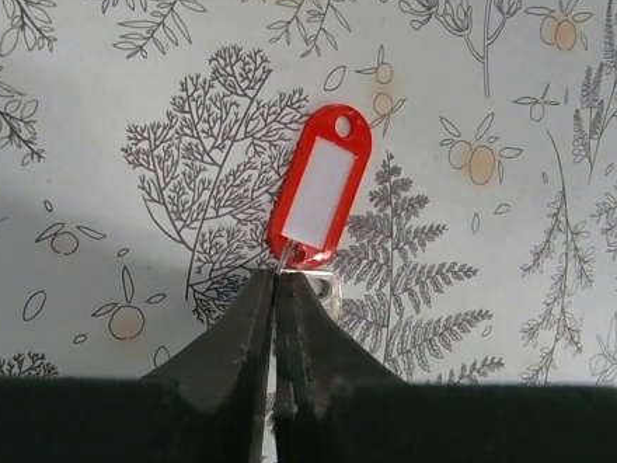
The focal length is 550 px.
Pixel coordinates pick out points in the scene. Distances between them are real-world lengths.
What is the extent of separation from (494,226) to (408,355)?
5.3cm

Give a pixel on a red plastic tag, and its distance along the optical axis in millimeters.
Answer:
(316, 187), 156 millimeters

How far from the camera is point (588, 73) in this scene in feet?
0.654

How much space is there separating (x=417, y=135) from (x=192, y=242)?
0.252 ft

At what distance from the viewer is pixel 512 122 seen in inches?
7.35

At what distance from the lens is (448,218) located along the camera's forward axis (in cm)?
18.0

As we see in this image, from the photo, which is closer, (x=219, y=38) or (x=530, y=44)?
(x=219, y=38)

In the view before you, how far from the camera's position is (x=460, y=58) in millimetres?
174

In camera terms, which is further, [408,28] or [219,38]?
[408,28]

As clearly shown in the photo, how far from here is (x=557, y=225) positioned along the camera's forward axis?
202 millimetres

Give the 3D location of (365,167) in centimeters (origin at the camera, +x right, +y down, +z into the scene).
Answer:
(1.7, -1.9, 16.2)

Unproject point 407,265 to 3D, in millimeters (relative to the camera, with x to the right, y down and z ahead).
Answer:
(31, 11, 175)

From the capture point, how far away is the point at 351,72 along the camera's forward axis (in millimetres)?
158

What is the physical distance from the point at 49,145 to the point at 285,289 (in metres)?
0.065

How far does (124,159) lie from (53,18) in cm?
3.6

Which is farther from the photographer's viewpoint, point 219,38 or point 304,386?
point 219,38

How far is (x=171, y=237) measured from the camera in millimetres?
141

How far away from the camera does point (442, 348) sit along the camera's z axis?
18.6cm
